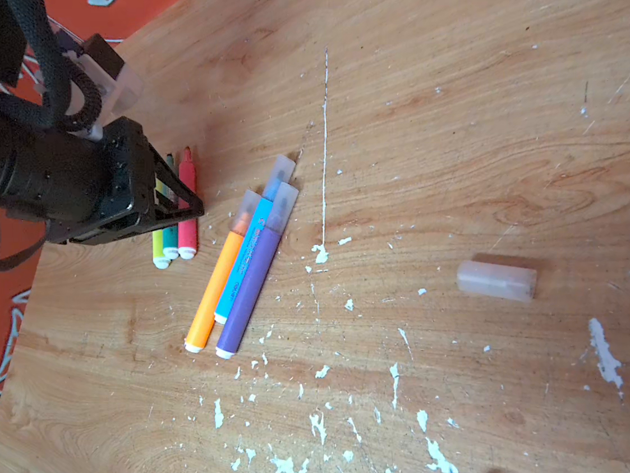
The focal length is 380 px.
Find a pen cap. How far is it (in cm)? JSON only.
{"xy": [481, 278], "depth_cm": 19.3}
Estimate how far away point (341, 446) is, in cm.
22.6
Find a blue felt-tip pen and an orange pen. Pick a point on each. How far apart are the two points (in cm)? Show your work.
Blue felt-tip pen: at (283, 166), depth ≈ 30.2 cm
Orange pen: at (200, 330), depth ≈ 30.9 cm
Gap in the image plane ≈ 14.1 cm
Depth gap = 30.9 - 30.2 = 0.7 cm
Straight-line distance = √(gap in the image plane² + depth gap²) = √(14.1² + 0.7²) = 14.1 cm
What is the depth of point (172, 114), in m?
0.45
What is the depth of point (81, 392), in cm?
41.7
